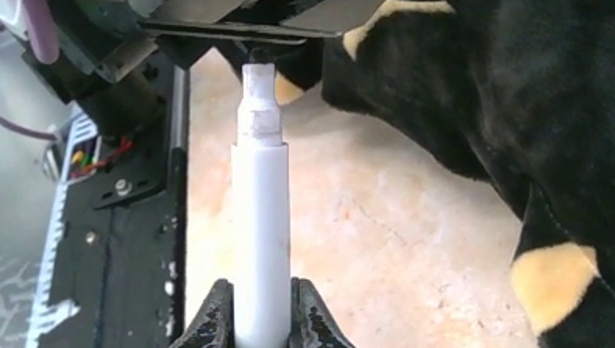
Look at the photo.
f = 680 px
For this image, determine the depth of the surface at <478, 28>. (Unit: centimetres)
33.7 centimetres
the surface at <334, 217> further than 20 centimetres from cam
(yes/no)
yes
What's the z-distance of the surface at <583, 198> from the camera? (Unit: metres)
0.300 metres
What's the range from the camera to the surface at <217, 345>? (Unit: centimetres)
10.3 centimetres
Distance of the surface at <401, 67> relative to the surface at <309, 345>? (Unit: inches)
12.4 inches
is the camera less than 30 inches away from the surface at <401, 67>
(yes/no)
yes
